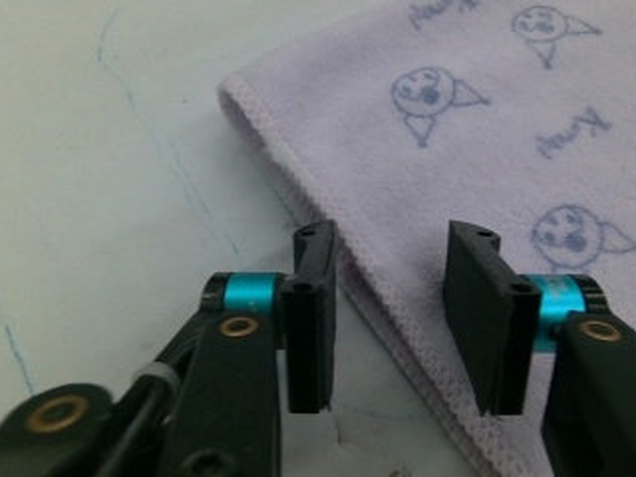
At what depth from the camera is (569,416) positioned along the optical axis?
6.4 centimetres

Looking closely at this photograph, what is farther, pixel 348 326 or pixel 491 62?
pixel 491 62

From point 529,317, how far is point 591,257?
44mm

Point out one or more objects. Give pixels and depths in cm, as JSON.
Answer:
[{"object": "towel", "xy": [573, 150], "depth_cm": 11.6}]

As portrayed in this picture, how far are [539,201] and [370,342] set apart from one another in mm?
55

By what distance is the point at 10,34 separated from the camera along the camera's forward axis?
15.3cm

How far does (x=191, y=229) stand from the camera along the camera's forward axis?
0.120 meters

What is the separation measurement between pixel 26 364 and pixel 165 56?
0.101 m

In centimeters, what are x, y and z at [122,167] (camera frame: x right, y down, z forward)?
(-5.6, -2.0, 12.9)

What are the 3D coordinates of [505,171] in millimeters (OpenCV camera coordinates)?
(50, -18, 110)

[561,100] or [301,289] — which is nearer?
[301,289]

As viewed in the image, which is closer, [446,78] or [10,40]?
[446,78]

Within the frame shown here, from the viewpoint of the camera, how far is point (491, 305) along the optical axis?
7.1 centimetres

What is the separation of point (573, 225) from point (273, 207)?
0.078m

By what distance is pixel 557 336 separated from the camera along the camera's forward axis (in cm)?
7.3

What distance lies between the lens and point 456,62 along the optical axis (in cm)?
13.0

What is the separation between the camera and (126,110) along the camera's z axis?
138 mm

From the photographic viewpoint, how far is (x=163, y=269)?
115 mm
